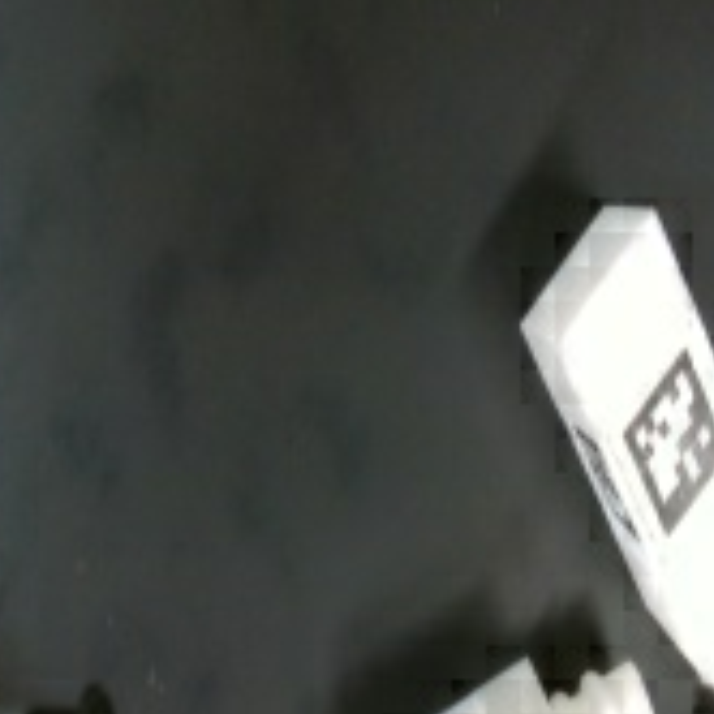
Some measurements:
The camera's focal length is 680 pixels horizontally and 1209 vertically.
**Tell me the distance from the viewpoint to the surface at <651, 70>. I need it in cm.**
That's 19.4 centimeters.

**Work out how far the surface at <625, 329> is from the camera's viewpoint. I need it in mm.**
Looks like 168 millimeters.

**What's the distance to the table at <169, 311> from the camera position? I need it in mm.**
About 192 millimeters.

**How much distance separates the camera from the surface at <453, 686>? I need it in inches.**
8.0 inches from the camera.

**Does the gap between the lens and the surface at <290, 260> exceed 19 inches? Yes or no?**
no

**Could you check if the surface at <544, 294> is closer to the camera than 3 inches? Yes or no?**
no

